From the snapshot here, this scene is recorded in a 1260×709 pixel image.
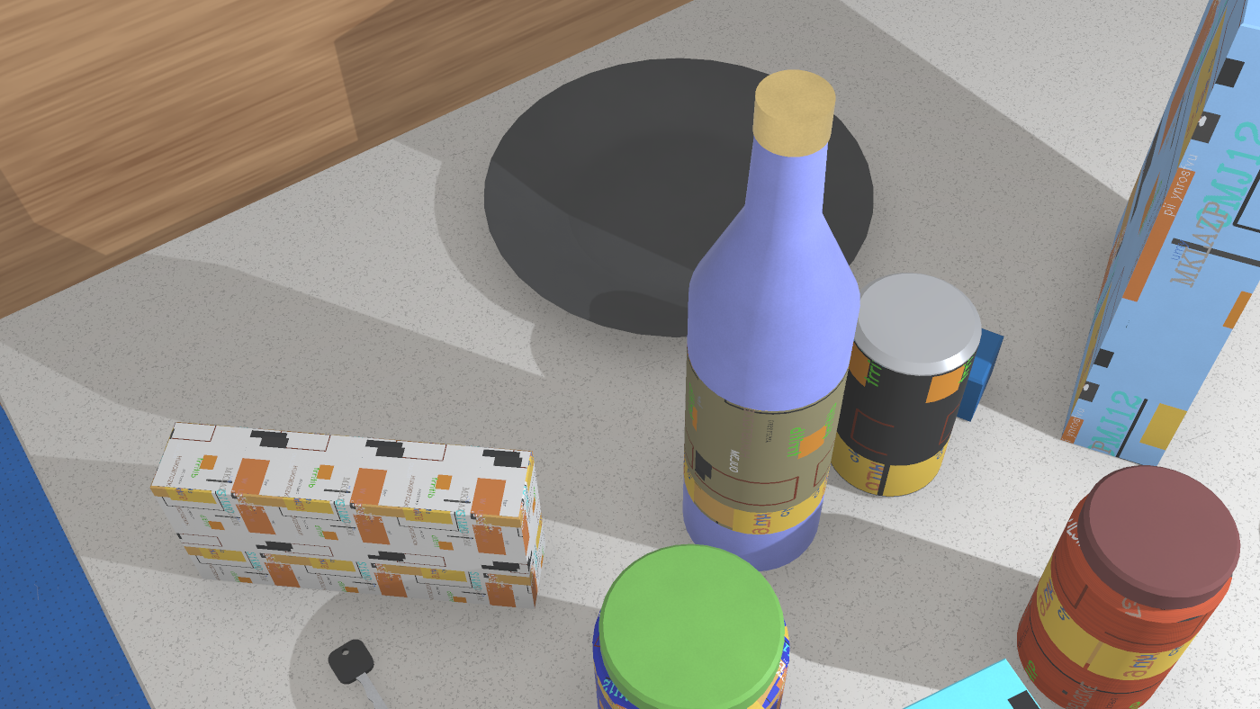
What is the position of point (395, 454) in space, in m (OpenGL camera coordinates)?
(-0.115, -0.049, -0.643)

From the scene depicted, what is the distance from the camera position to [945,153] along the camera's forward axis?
0.90 m

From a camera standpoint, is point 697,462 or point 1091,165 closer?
point 697,462

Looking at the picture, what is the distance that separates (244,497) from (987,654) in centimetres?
38.2

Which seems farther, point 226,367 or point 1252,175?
point 226,367

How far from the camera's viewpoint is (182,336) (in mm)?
812

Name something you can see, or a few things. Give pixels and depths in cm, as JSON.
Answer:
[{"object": "jar", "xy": [1127, 588], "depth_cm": 55.9}, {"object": "can", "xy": [904, 382], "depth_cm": 64.5}]

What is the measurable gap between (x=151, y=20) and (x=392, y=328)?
0.23 meters

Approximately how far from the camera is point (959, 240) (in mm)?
850

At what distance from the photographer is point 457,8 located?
0.92m

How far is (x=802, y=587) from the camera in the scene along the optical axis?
70.0 cm

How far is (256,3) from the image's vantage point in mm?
819

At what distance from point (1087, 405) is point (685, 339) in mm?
236

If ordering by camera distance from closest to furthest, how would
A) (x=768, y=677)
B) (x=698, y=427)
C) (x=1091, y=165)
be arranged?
1. (x=768, y=677)
2. (x=698, y=427)
3. (x=1091, y=165)

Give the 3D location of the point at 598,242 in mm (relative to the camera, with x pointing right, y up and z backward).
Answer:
(-21, 73, -849)

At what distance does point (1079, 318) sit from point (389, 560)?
44.3 cm

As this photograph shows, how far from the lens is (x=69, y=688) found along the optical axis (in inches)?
61.83

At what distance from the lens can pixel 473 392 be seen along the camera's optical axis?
2.566ft
